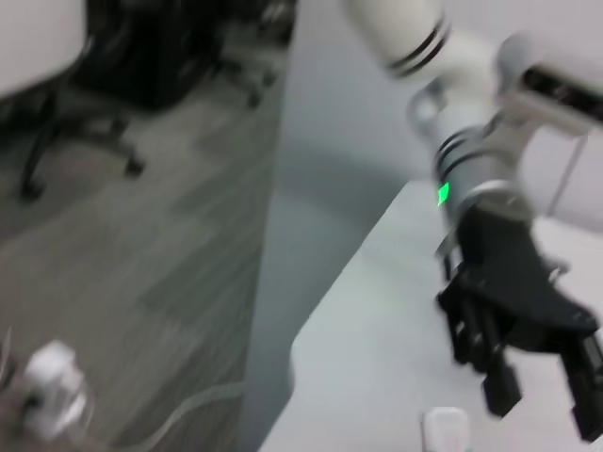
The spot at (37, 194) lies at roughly 2.02 meters from the camera.
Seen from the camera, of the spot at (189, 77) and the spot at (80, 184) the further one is the spot at (189, 77).
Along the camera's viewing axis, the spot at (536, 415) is 0.46 meters out.
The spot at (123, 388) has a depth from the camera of 1.36 meters.
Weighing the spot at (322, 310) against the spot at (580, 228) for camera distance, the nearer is the spot at (322, 310).
